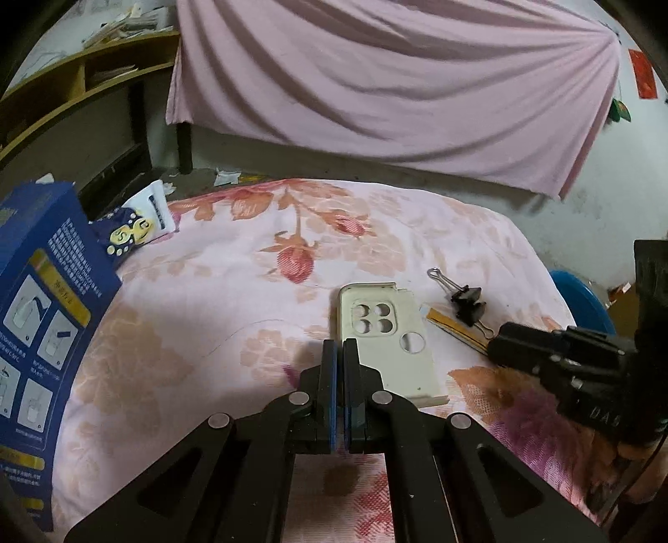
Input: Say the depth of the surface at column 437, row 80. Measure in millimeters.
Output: 633 mm
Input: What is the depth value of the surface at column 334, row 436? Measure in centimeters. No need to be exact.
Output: 7 cm
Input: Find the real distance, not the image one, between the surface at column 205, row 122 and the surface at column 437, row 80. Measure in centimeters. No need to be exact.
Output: 87 cm
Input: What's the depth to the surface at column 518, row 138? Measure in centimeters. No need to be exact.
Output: 71 cm
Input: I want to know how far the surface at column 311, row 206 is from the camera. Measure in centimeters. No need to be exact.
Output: 20 cm
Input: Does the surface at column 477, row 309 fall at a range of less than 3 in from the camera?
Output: No
